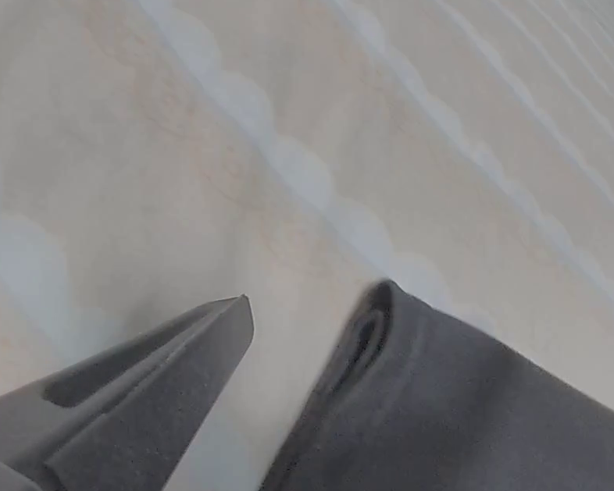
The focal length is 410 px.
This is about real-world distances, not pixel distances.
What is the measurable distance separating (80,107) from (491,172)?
166mm

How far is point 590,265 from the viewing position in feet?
0.610

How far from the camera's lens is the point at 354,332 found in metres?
0.127

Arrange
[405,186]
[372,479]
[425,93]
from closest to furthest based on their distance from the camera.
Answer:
[372,479], [405,186], [425,93]

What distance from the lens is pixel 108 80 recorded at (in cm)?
11.5

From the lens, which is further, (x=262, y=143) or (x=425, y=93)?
(x=425, y=93)

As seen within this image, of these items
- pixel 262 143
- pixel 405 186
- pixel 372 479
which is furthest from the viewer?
pixel 405 186

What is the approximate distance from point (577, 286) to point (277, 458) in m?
0.158

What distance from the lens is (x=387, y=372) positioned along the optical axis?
12.2 cm

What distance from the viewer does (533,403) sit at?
137mm

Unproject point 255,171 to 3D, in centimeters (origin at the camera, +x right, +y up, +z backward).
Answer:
(-1.7, 2.2, -12.9)

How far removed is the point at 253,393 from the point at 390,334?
43mm

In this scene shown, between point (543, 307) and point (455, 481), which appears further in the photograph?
point (543, 307)

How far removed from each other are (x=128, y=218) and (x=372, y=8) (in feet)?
0.488

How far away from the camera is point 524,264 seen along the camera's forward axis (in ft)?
0.545

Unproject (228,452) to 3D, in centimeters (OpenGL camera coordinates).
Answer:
(-2.1, -5.1, -10.3)

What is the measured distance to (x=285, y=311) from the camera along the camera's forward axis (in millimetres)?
121

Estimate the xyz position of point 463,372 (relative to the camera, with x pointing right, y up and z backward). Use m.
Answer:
(0.048, -0.044, -0.131)

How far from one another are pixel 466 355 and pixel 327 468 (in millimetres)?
59

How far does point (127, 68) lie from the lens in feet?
0.387

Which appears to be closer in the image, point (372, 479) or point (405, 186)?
point (372, 479)

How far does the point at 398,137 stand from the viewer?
0.521 ft

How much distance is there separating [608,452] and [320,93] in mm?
191
